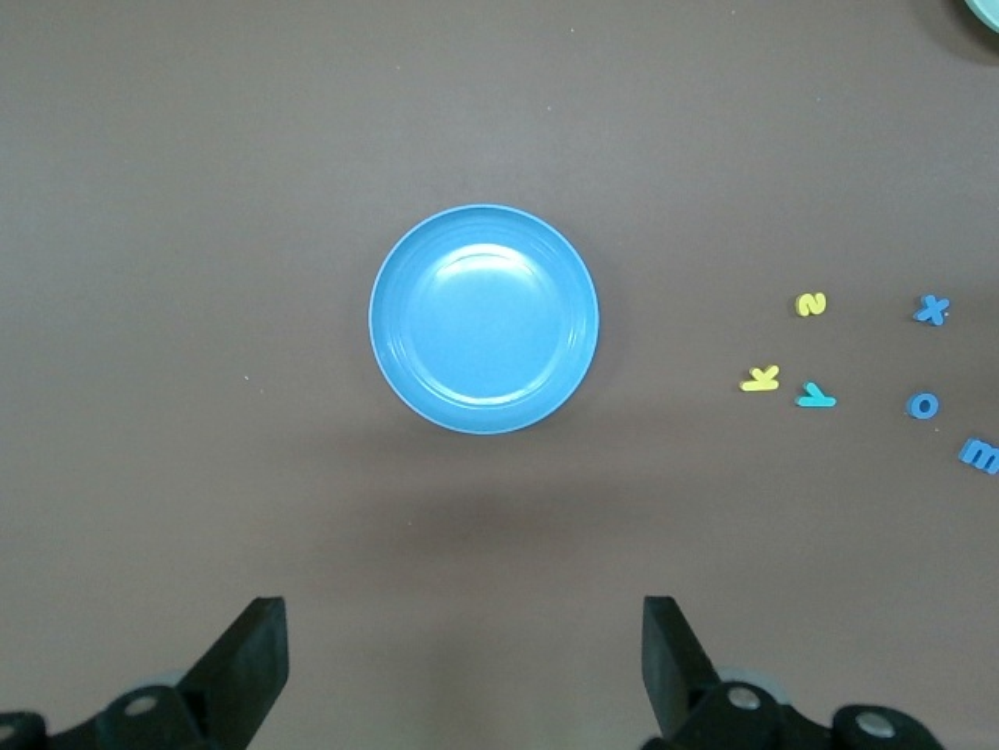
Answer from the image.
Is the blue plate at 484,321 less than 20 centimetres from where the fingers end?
no
